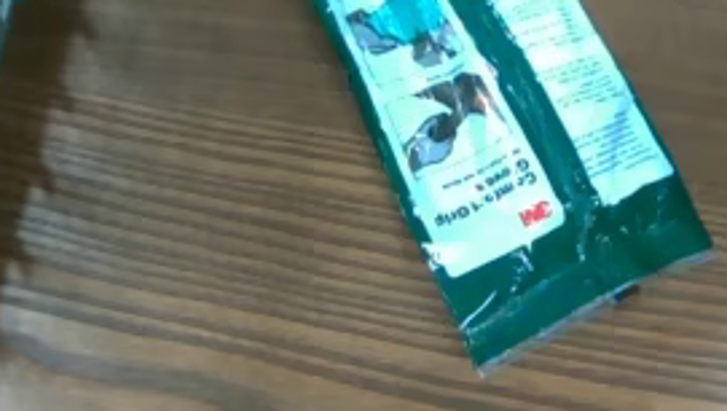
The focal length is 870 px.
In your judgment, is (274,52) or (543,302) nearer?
(543,302)

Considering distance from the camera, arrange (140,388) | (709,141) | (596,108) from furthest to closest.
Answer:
(709,141) → (596,108) → (140,388)

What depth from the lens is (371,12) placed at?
0.411m

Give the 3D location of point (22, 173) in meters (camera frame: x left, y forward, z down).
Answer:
(0.147, 0.382, -0.014)

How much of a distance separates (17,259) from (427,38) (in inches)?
8.07

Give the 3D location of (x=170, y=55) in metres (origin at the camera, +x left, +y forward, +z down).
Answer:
(0.090, 0.407, -0.070)

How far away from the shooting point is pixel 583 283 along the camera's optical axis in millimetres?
379

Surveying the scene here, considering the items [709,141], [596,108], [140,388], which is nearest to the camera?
[140,388]

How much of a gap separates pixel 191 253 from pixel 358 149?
0.290 feet

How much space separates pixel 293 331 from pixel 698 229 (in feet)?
0.619

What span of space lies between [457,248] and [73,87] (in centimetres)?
18.7

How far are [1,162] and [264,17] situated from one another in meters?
0.135

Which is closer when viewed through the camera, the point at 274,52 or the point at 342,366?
the point at 342,366

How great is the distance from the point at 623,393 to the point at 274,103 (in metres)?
0.205

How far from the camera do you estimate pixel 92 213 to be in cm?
38.2

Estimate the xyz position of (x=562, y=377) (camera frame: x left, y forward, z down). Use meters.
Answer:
(-0.088, 0.388, 0.076)

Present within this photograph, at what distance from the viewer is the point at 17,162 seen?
1.259 feet

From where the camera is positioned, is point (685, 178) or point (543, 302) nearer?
point (543, 302)

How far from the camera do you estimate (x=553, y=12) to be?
41.6 centimetres

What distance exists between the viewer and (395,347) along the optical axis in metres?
0.382

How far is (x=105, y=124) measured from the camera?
1.291 feet

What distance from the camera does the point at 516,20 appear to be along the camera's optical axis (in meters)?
0.413

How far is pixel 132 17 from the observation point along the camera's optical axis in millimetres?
410
